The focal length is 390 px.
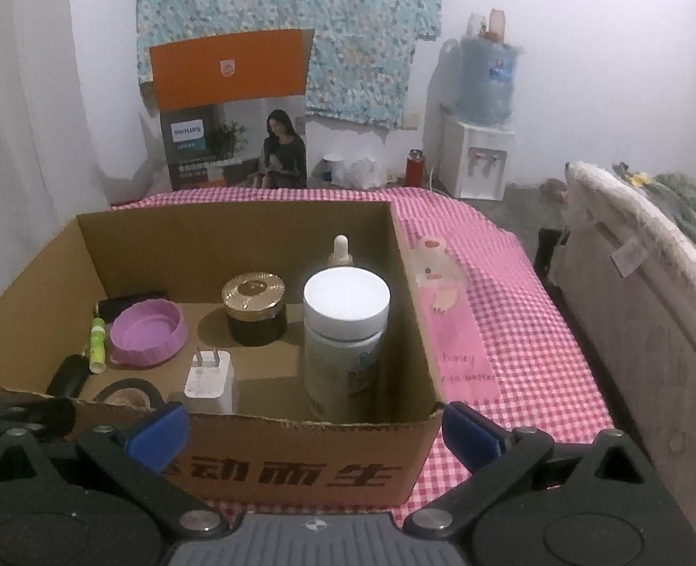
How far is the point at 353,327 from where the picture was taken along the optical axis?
219 millimetres

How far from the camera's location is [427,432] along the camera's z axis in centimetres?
16.9

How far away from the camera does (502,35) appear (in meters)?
1.363

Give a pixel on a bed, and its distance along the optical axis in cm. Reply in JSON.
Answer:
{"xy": [648, 278], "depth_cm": 48.6}

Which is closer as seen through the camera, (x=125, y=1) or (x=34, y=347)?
(x=34, y=347)

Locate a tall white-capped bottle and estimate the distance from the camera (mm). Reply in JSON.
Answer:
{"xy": [346, 341], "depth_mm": 225}

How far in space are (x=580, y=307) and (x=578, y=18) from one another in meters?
1.691

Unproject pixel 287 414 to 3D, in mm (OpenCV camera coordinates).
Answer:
(-45, 100, 289)

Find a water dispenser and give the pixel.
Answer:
(479, 124)

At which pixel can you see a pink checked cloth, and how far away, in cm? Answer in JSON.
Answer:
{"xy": [522, 341], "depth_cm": 36.0}

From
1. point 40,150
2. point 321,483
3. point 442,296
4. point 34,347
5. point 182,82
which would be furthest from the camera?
point 40,150

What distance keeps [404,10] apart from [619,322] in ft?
5.085

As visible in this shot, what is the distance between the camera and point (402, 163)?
187.3 cm

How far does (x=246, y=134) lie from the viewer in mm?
1105

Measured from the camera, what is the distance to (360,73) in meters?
1.609

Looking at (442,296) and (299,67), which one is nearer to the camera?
(442,296)

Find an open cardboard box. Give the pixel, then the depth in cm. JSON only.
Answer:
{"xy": [298, 474], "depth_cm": 19.0}

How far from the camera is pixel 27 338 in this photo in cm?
24.3

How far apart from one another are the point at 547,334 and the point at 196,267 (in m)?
0.356

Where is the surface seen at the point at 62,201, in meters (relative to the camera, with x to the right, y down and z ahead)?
(-1.091, -0.336, 1.229)

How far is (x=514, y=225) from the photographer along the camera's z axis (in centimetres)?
162.4

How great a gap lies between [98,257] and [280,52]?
87.6cm
